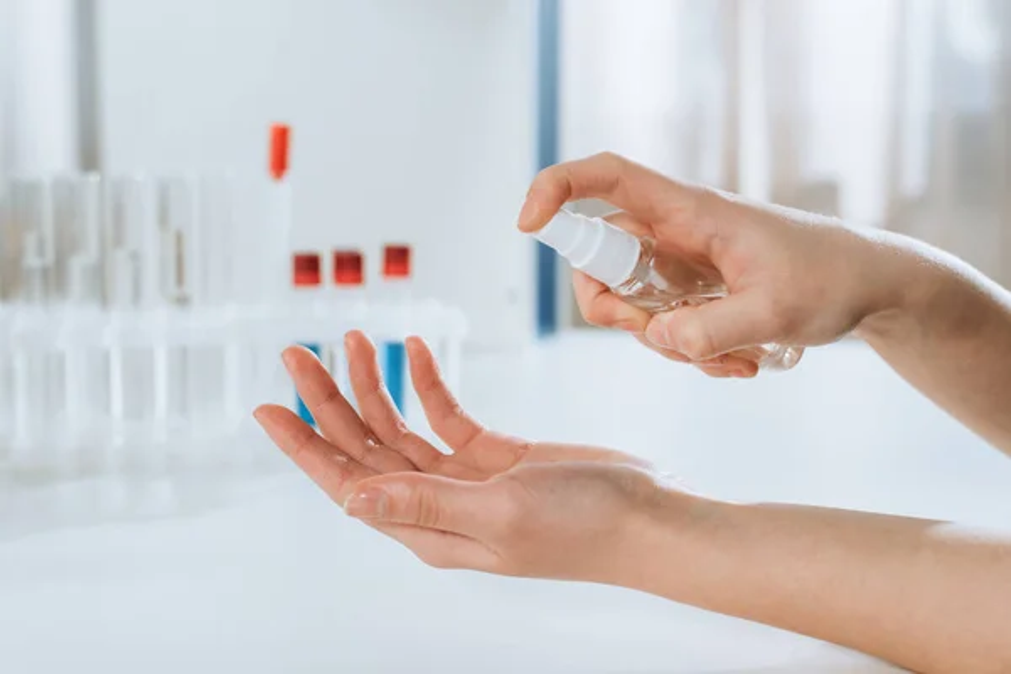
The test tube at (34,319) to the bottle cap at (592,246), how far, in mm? 444
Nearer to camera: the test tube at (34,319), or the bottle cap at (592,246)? bottle cap
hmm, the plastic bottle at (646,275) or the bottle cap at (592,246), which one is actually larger plastic bottle
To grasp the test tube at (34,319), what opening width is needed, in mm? 18
